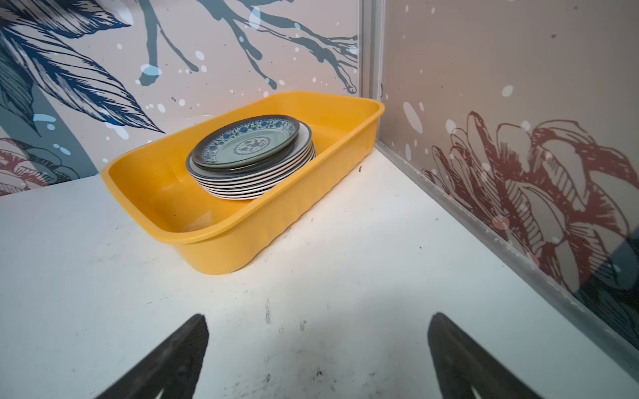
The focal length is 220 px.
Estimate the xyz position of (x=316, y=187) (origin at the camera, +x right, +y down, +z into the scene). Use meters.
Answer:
(-0.002, -0.010, 0.268)

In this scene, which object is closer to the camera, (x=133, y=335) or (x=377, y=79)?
(x=133, y=335)

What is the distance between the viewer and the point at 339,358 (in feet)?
0.53

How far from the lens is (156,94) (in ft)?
1.36

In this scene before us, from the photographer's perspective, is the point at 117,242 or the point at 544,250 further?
the point at 117,242

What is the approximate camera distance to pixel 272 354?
0.17m

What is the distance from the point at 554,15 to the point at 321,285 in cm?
28.4

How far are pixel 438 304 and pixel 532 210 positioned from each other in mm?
154

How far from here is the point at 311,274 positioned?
0.22m

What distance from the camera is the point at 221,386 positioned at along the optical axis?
0.16 m

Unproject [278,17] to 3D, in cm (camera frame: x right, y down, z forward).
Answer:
(-7.1, -30.1, 40.2)

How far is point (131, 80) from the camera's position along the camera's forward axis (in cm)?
39.3

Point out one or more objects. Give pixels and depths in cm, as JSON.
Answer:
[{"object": "yellow-orange plastic bin", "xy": [225, 248], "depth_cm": 19.1}, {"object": "white countertop", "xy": [345, 276], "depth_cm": 21.4}]

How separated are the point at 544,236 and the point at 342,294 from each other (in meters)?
0.22

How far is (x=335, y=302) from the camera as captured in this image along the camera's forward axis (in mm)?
195

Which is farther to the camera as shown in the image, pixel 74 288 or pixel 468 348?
pixel 74 288

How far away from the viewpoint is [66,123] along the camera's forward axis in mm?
396

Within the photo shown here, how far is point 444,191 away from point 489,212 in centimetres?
7.8
